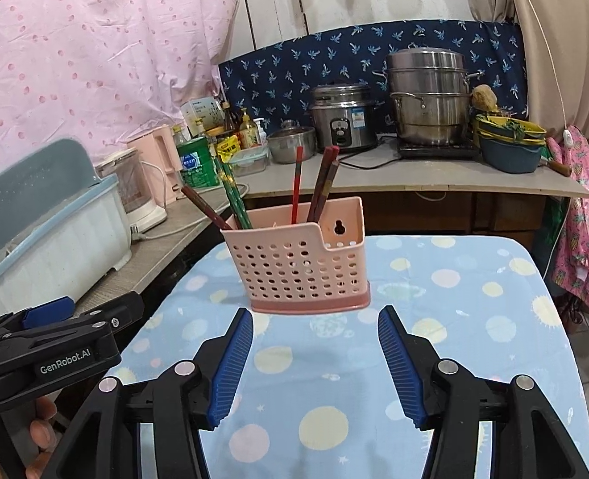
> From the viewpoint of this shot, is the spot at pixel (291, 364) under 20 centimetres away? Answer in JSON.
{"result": false}
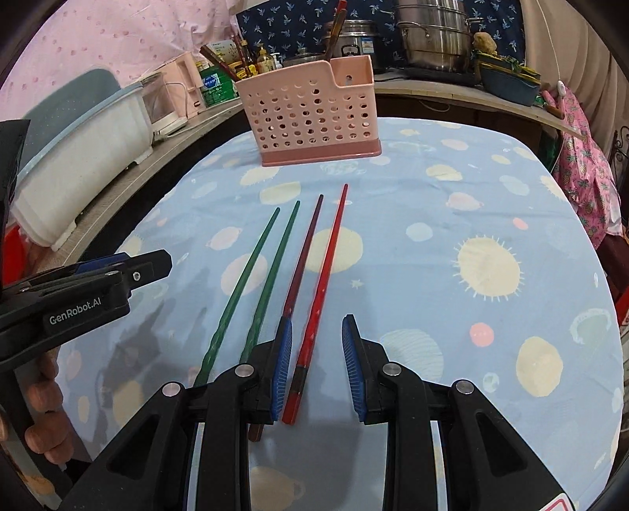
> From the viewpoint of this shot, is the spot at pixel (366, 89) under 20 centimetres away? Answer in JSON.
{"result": false}
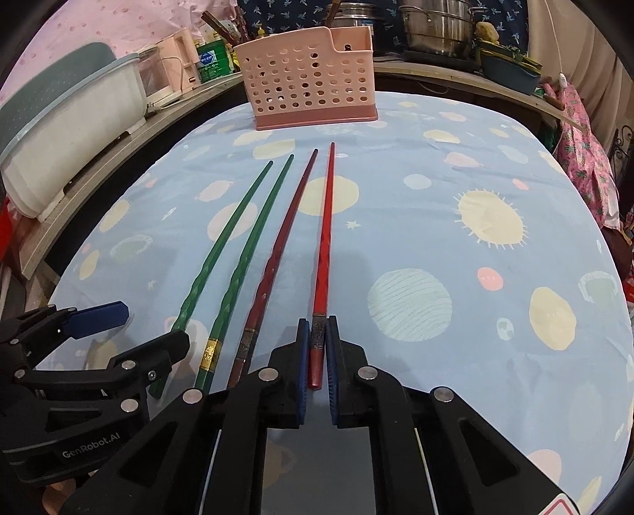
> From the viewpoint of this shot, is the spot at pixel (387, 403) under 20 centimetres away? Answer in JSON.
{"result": true}
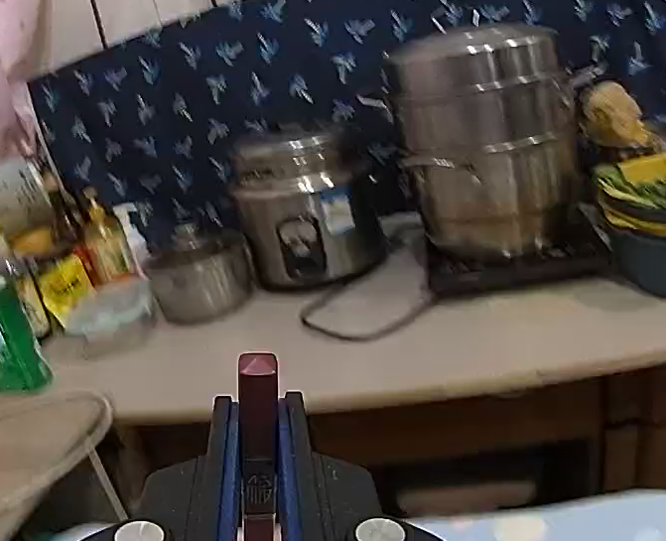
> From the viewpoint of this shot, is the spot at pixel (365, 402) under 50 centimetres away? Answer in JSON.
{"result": false}
